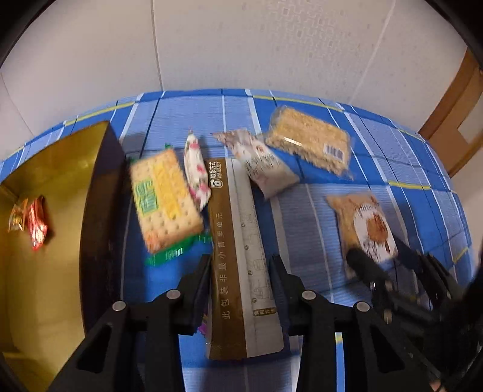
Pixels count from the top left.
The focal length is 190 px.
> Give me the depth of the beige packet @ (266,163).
About 0.171 metres
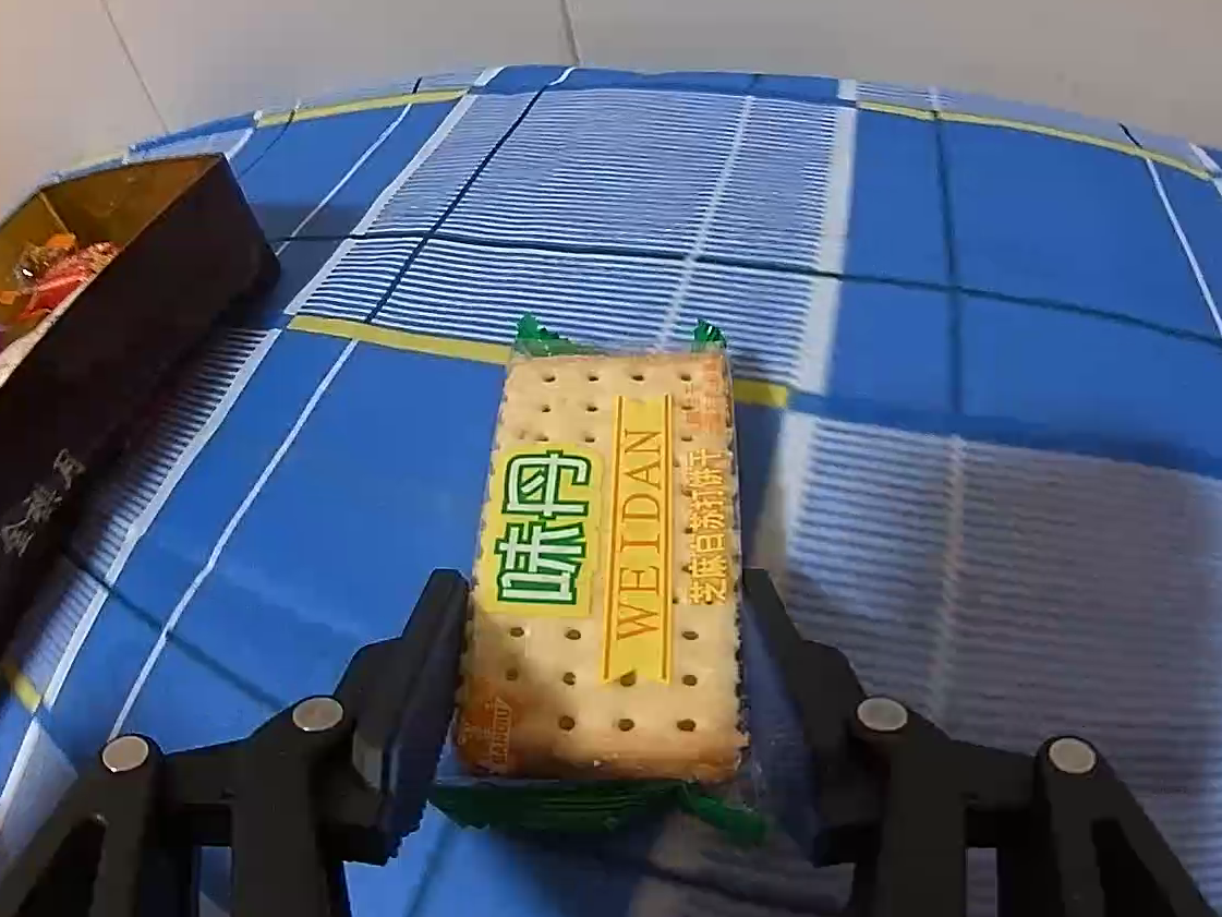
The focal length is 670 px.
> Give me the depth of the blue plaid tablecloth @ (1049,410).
About 0.138 metres
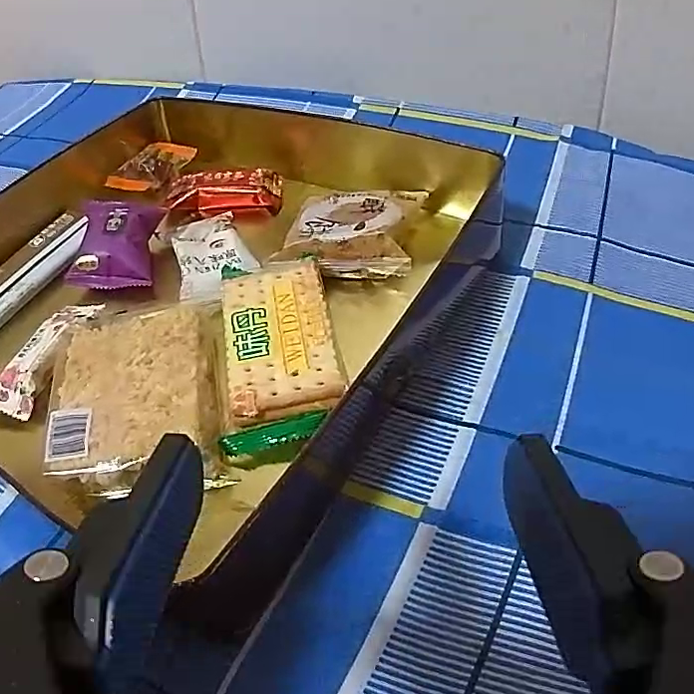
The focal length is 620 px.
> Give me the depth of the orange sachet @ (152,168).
About 0.413 metres
